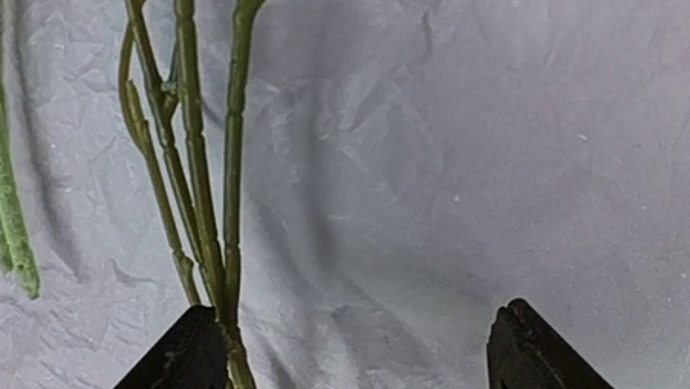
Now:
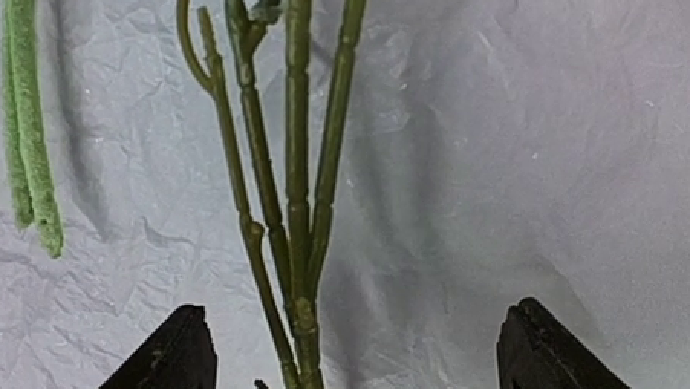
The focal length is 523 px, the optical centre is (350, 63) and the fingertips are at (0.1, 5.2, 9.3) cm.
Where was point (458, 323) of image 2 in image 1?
[399, 356]
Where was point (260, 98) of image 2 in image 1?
[180, 156]
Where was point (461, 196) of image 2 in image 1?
[386, 239]
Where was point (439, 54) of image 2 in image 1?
[355, 104]
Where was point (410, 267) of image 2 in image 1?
[348, 304]
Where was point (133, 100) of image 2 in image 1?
[93, 153]
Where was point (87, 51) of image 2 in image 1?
[50, 109]
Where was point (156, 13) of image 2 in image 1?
[106, 73]
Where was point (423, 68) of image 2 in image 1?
[340, 118]
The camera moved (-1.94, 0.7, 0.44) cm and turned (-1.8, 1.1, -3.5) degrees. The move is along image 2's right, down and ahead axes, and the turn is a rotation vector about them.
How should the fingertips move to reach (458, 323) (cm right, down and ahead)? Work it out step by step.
Match in image 1: (399, 356)
Lens distortion: too large to triangulate
Depth by eye ≈ 10.7 cm
Right of the camera ≈ 2.5 cm
Down from the camera ≈ 5.9 cm
From the fingertips = (right, down, depth) − fingertips = (2.5, 5.9, 10.7) − (0.1, 5.2, 9.3) = (2.4, 0.7, 1.4) cm
Between the fingers? maybe
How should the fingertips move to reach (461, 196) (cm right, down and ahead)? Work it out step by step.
Match in image 1: (386, 239)
Lens distortion: small
Corrected for the turn = (386, 239) rotated by (1.8, -1.1, 3.5) degrees = (365, 222)
Parallax in x = 365 − 461 = -96 px
Pixels from centre = 365 − 350 = 15 px
Depth = (focal length × move right − pixels from centre × move ahead) / parallax = (523 × (-1.94) − 15 × 0.44) / (-96) = (-1014.62 − 6.6) / (-96) = -1021.22 / (-96) = 10.6 cm
Right of the camera = (x − centre x) × depth / focal length = (461 − 350) × 10.6 / 523 = 2.2 cm
Down from the camera = (y − centre y) × depth / focal length = (196 − 63) × 10.6 / 523 = 2.7 cm
From the fingertips = (right, down, depth) − fingertips = (2.2, 2.7, 10.6) − (0.1, 5.2, 9.3) = (2.1, -2.5, 1.3) cm
Between the fingers? no
